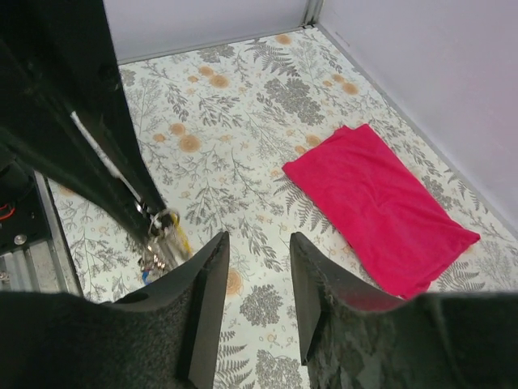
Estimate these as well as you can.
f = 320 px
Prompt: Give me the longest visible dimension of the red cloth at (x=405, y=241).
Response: Around 30.2 centimetres, longest side.

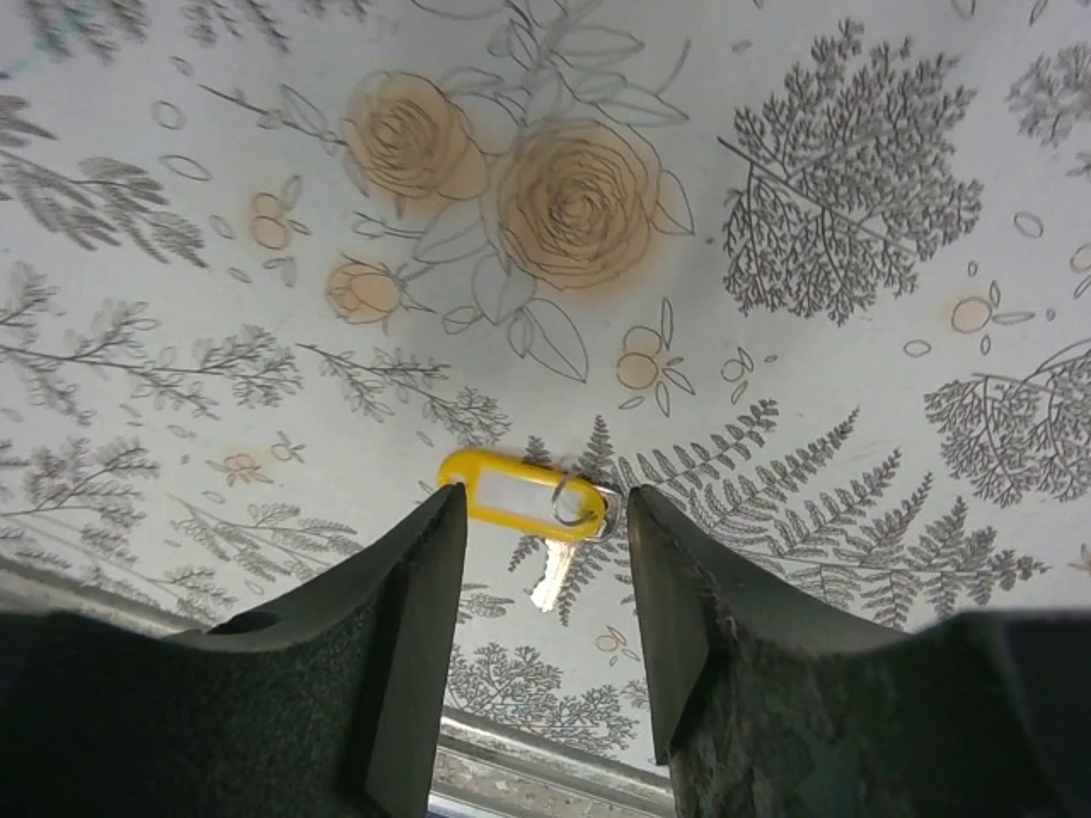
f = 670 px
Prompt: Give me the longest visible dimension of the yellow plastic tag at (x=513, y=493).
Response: Around 5.0 centimetres, longest side.

